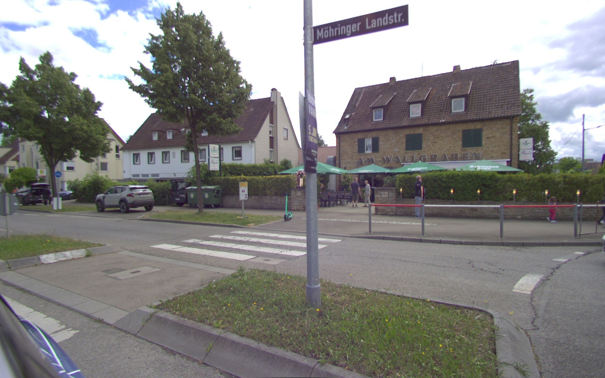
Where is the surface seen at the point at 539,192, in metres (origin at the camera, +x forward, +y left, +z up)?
(12.38, -9.53, -0.17)

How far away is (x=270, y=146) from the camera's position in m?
36.0

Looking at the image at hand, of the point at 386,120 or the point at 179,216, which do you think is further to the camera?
the point at 386,120

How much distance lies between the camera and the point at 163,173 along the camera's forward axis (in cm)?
3859

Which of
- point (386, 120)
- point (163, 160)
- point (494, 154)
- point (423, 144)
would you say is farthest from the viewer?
point (163, 160)

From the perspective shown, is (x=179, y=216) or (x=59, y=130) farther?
(x=59, y=130)

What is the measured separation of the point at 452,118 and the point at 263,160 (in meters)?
18.8

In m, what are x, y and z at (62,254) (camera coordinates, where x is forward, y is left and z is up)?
(6.66, 4.98, -1.36)

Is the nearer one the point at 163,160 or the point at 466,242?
the point at 466,242

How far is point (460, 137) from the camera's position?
2556cm

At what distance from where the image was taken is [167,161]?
38498 mm

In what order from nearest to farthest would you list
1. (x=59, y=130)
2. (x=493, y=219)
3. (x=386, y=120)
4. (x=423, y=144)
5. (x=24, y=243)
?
1. (x=24, y=243)
2. (x=493, y=219)
3. (x=59, y=130)
4. (x=423, y=144)
5. (x=386, y=120)

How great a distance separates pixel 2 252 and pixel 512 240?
472 inches

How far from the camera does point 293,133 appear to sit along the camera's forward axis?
40.0 metres

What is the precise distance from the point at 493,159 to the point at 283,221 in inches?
769

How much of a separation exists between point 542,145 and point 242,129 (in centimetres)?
3983

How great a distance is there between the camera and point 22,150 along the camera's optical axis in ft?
160

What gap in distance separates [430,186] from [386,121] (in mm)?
16122

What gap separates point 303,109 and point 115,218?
1588 cm

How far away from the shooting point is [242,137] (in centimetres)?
3356

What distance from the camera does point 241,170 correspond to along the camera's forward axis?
1018 inches

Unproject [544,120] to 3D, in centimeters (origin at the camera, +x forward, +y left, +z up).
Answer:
(3911, -3076, 811)

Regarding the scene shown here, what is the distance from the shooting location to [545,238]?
841 cm
